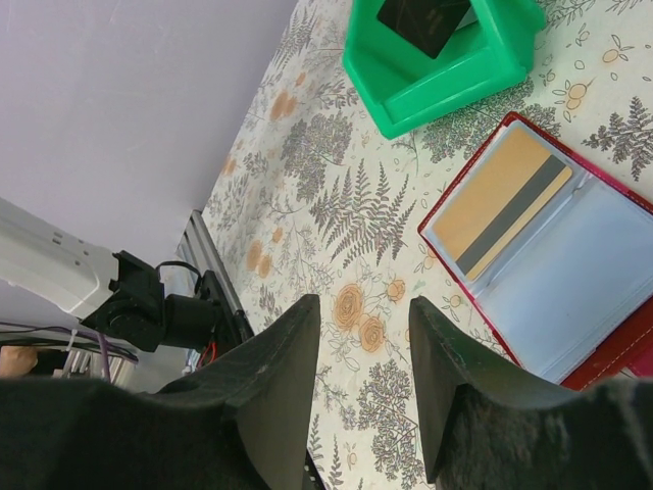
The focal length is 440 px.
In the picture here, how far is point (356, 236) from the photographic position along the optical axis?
39.0cm

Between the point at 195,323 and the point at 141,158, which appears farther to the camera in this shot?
the point at 141,158

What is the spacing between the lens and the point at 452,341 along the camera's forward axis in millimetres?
97

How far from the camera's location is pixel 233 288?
585 millimetres

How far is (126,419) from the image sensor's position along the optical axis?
39 millimetres

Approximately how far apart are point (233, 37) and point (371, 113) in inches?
18.89

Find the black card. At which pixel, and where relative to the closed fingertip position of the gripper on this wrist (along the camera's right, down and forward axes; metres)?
(424, 20), offset (0.061, -0.187, 0.175)

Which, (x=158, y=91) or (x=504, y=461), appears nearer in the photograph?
(x=504, y=461)

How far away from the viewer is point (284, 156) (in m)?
0.57

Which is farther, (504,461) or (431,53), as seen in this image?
(431,53)

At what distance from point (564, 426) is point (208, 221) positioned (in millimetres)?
737

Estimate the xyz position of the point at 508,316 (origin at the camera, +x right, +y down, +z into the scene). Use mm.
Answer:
(101, 40, 235)

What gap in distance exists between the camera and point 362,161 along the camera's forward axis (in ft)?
1.36

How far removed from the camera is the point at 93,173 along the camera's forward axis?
0.74 metres

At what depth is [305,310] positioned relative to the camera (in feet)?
0.41

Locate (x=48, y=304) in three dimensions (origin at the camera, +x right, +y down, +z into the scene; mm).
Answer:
(-481, 104, 805)

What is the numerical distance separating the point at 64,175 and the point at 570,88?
72.4 cm

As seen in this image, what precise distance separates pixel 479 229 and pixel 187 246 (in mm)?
628
